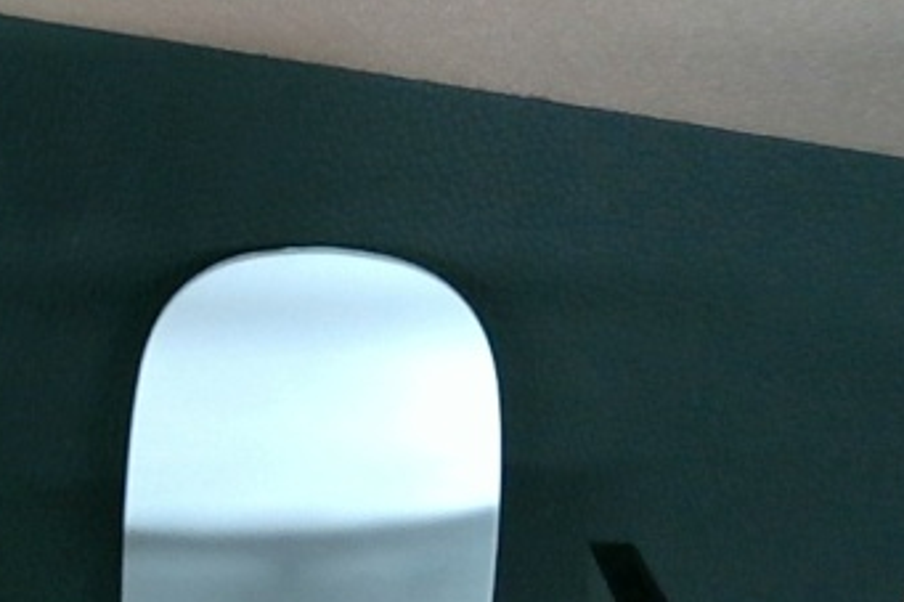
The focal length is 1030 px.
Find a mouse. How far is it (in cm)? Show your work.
Pixel: (314, 523)
Endpoints: (123, 526), (497, 526)
Size in the image = 497 - 123 = 374 px
Real size ~ 6.2 cm
Distance from the camera = focal length * real size / size in the image = 1030 * 6.2 / 374 = 17.1 cm
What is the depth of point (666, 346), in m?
0.178
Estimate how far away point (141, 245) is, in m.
0.167
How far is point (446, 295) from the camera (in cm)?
16.7
